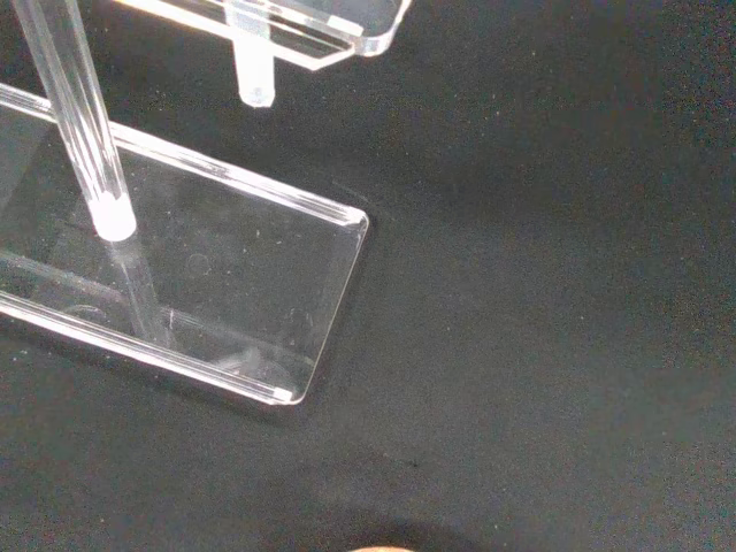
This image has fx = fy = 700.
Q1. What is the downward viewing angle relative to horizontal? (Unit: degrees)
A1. 62

